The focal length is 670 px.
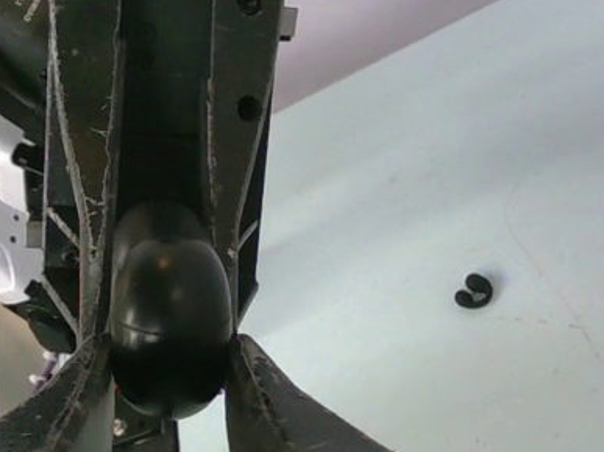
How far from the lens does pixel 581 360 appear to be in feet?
1.531

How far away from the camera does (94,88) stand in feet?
0.611

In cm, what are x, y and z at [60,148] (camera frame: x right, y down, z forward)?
(-7.8, -2.5, 20.8)

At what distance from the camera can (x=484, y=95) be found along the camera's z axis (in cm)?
65.2

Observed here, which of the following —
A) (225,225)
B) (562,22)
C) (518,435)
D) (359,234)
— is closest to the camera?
(225,225)

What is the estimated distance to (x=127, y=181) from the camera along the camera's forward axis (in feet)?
0.712

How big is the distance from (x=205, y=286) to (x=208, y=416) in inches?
17.75

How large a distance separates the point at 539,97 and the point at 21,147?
0.452 m

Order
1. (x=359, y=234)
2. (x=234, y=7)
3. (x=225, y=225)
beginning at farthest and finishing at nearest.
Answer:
1. (x=359, y=234)
2. (x=234, y=7)
3. (x=225, y=225)

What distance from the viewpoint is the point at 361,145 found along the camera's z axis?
678 millimetres

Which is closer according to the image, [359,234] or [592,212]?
[592,212]

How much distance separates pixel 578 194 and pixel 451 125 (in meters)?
0.136

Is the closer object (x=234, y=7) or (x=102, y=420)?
(x=102, y=420)

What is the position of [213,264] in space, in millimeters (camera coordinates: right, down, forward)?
(-18, 7, 130)

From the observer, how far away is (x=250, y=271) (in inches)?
9.09

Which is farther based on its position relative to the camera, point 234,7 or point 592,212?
point 592,212

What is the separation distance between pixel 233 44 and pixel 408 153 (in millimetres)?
458

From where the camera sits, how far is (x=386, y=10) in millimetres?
777

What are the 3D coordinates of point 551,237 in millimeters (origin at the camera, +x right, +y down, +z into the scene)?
(177, 10, 531)

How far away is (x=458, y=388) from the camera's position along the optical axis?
1.588 feet

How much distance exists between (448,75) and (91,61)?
0.544 m

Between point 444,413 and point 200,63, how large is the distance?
13.47 inches

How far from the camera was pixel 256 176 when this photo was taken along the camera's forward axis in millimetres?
222
